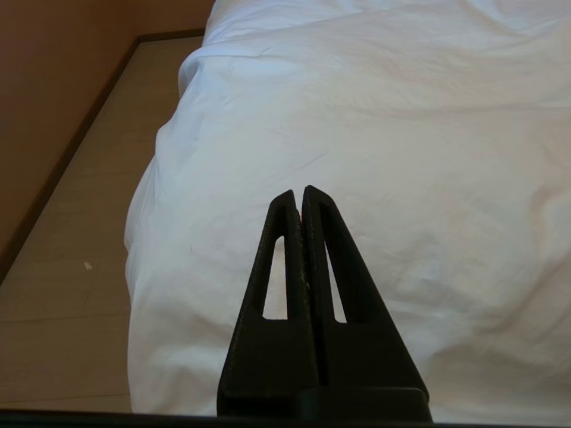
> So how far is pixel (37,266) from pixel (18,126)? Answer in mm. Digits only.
476
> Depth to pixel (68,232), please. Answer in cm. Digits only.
115
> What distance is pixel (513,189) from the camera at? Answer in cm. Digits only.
29
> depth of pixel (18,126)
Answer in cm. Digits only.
120
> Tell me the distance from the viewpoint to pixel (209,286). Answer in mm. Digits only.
333
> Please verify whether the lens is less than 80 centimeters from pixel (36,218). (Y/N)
N
